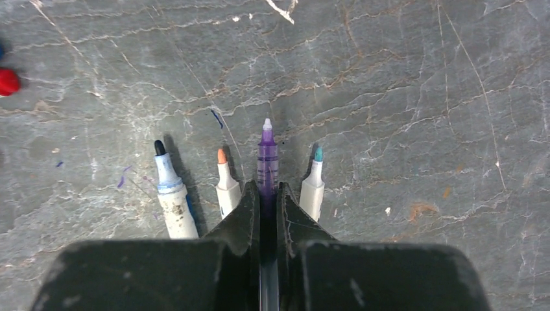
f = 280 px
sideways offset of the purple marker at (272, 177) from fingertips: 1 millimetre right
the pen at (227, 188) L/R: left
